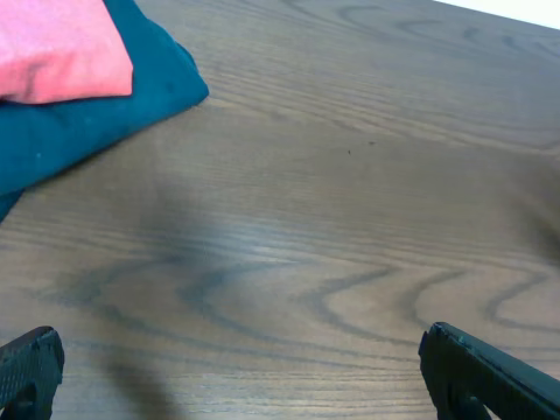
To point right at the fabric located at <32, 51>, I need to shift 14.8 centimetres left and 5.6 centimetres up.
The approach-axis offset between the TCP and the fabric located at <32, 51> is 21.5 centimetres.
